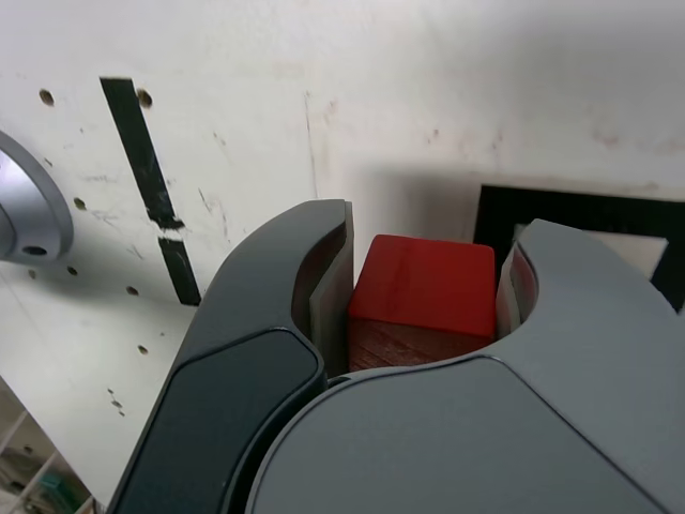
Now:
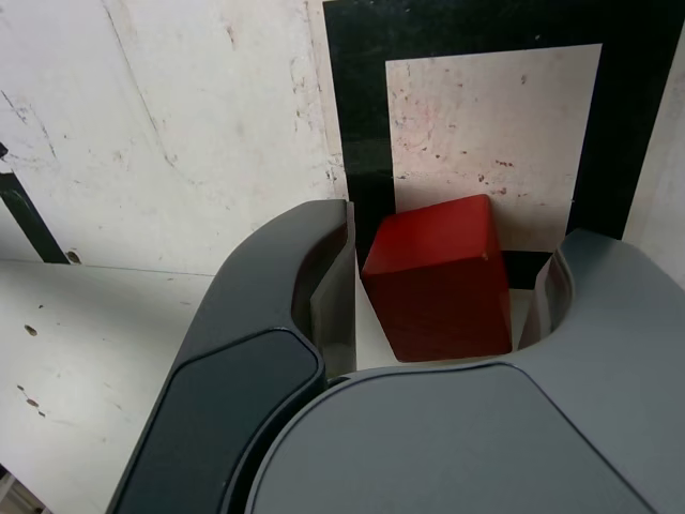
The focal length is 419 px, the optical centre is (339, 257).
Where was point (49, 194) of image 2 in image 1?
[209, 259]
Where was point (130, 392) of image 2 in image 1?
hidden
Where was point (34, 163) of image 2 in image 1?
[205, 237]
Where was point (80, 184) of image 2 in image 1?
hidden
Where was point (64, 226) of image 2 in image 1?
hidden
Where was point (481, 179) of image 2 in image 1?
hidden
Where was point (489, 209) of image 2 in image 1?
hidden
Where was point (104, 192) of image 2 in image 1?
hidden
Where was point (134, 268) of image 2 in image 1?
hidden
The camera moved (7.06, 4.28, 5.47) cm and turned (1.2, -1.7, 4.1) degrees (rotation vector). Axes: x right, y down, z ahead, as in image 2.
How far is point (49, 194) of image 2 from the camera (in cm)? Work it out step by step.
In image 1: (209, 259)
Lens distortion: small
With the camera's turn undone = (209, 259) rotated by (-1.2, 1.7, -4.1) degrees = (223, 276)
Disparity in x = 223 − 49 = 174 px
Pixels from centre = 223 − 339 = -116 px
Depth = (focal length × move right − pixels from centre × move ahead) ÷ disparity = (419 × 7.06 − (-116) × 5.47) ÷ 174 = (2958.14 − (-634.52)) ÷ 174 = 3592.66 ÷ 174 = 20.6 cm
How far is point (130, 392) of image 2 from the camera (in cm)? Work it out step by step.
In image 1: hidden, so can't triangulate
Depth by eye ≈ 30.3 cm
